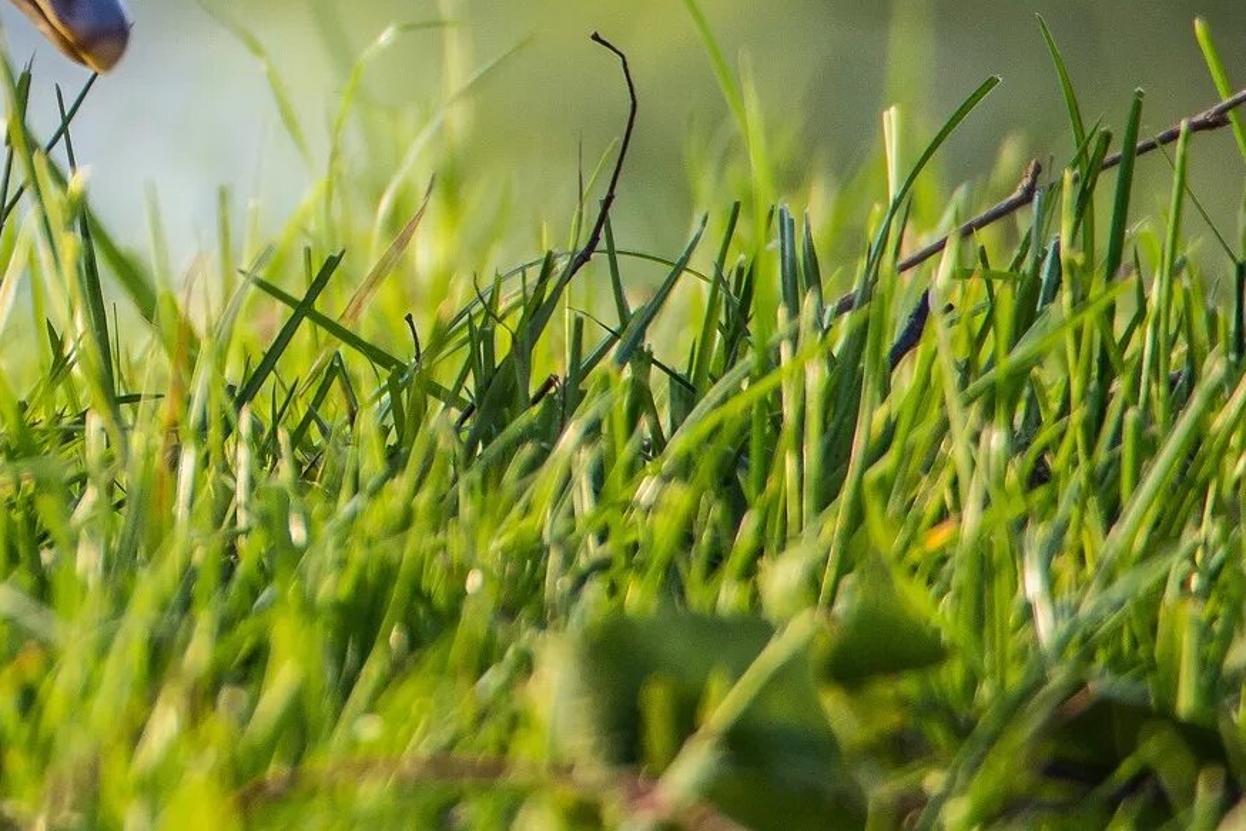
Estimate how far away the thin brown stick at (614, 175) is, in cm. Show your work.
Opposite edges: (601, 32), (568, 282)
Actual size ≈ 2.7 cm
Size in pixels = √((601 - 568)² + (282 - 32)²) = 252 px
Focal length ≈ 36330 px
Distance = focal length × actual size / size in pixels = 36330 × 2.7 / 252 = 389.2 cm
